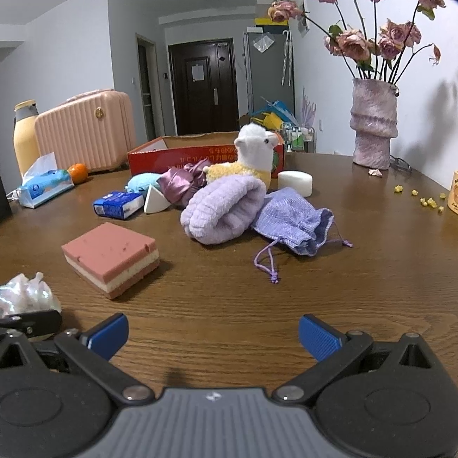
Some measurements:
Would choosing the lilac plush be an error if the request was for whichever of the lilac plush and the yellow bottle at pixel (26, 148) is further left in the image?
Yes.

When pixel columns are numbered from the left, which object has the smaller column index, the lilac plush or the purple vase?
The lilac plush.

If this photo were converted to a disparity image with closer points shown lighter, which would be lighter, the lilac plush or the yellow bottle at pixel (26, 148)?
The lilac plush.

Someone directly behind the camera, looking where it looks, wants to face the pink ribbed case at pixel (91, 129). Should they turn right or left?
Left.

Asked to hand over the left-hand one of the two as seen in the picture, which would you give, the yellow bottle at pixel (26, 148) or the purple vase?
The yellow bottle.

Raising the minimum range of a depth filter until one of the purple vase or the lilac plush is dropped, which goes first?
The lilac plush.

